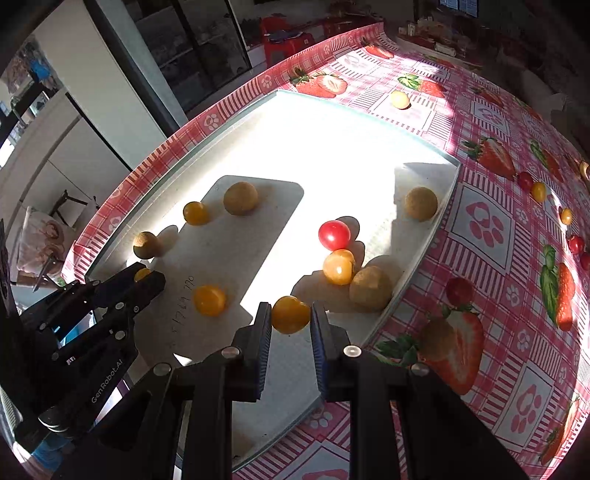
### I need the actual distance from the point at [373, 78] to the point at [108, 341], not the on-screen one.
A. 0.207 metres
B. 0.302 metres
C. 0.642 metres
D. 0.440 metres
D

### I need the actual distance from the point at [385, 255] to the point at [112, 349], not the on-screen one.
A. 0.182 metres
B. 0.293 metres
A

### I need the actual distance from the point at [237, 254] to the point at [288, 82], not the on-screen one.
A. 0.125 metres
B. 0.247 metres
B

